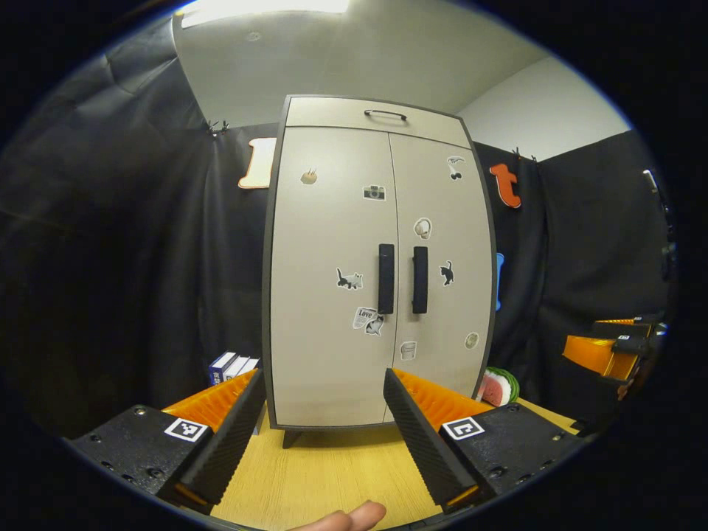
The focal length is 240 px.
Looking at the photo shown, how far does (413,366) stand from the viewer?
462 millimetres

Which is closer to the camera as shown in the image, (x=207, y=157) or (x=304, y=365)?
(x=304, y=365)

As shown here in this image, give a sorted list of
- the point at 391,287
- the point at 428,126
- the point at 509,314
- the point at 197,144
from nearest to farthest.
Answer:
the point at 391,287, the point at 428,126, the point at 197,144, the point at 509,314

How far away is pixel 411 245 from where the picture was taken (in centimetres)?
47.1

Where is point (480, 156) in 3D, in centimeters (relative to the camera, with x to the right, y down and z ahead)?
(66.3, -61.9, 95.7)

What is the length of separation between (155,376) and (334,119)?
38.77 inches

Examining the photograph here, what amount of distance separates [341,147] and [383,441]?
896mm

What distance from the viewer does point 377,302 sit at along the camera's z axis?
45.4 cm

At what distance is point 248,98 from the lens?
1086 millimetres

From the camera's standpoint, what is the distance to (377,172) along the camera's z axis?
0.48 m

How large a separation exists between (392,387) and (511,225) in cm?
114.0

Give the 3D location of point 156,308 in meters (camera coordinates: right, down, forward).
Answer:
(-0.600, 0.151, 0.527)

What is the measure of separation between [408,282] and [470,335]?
0.22 meters

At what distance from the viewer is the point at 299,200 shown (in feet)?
1.45

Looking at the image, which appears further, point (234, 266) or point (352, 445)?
point (234, 266)

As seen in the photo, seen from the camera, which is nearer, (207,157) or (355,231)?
(355,231)

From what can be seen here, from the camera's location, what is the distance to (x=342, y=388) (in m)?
0.44

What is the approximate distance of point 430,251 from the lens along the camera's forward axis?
0.48 m

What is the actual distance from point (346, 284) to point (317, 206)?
0.18m

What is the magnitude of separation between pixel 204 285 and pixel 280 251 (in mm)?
582

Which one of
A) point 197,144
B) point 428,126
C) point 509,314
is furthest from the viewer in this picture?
point 509,314

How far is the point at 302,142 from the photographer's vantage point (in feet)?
1.50

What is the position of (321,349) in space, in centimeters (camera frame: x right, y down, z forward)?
(-6.1, 18.7, 43.3)
